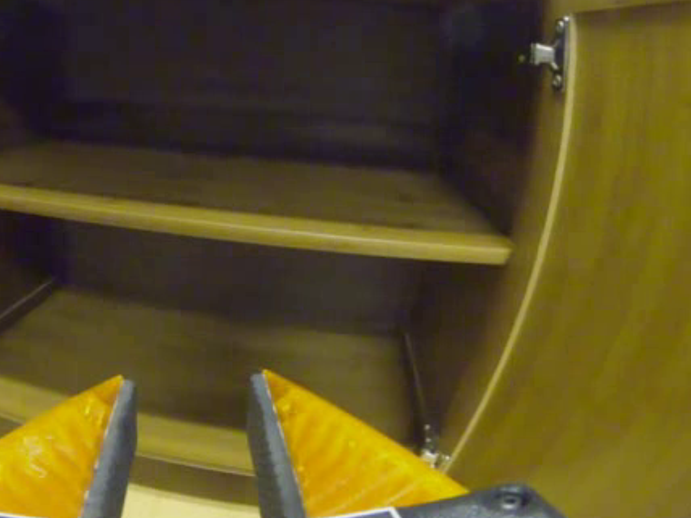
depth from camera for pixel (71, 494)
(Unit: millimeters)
From the viewpoint of this photo, pixel (71, 494) is 85 mm away.

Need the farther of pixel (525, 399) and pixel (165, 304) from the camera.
Between pixel (525, 399) and pixel (165, 304), the greater distance from the camera belongs to pixel (165, 304).

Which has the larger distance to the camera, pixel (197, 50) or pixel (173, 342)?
From the camera's viewpoint, the farther of pixel (197, 50) and pixel (173, 342) is pixel (173, 342).

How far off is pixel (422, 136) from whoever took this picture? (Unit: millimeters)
Pixel (422, 136) appears at a camera distance of 590 mm.

